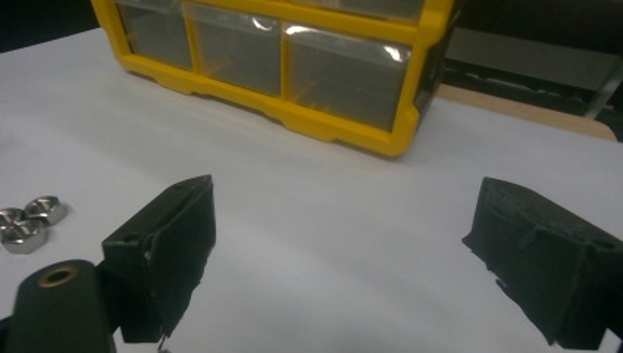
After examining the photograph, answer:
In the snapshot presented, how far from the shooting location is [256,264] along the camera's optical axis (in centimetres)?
21.7

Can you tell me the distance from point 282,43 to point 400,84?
0.374 ft

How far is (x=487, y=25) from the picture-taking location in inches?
61.60

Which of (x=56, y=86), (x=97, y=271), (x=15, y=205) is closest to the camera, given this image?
(x=97, y=271)

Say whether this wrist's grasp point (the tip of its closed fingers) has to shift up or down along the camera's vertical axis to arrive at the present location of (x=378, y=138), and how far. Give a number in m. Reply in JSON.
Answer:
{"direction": "up", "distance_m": 0.040}

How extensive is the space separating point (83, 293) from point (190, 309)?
151 millimetres

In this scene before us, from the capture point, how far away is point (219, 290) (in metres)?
0.20

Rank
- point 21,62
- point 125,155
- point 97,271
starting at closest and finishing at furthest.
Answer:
point 97,271 < point 125,155 < point 21,62

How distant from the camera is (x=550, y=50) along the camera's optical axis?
4.826ft

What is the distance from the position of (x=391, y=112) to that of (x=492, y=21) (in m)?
1.64

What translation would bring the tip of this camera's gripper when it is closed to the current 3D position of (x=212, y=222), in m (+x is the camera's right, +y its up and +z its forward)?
(-0.037, -0.007, -0.021)

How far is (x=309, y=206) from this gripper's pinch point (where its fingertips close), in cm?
14.9

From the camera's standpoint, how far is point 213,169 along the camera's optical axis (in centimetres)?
29.0

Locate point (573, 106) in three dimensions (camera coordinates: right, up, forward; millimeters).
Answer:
(1274, 335, 1536)

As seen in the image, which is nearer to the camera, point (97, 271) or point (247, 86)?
point (97, 271)

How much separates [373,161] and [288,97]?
0.360ft

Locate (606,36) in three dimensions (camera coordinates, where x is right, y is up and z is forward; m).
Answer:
(1.252, 0.593, 1.351)

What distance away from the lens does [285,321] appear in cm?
18.8

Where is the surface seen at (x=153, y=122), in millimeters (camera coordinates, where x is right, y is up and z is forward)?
(-170, 57, 343)

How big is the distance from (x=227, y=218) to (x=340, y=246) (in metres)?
0.09

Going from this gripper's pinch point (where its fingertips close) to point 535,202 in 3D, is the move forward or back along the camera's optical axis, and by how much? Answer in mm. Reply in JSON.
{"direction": "back", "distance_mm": 35}

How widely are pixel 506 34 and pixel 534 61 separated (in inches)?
7.26

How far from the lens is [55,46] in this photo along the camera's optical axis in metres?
0.50

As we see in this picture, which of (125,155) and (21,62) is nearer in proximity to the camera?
(125,155)

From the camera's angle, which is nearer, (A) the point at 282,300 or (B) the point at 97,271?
(B) the point at 97,271

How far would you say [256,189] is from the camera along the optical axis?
0.897 ft

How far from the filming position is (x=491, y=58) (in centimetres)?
162.4
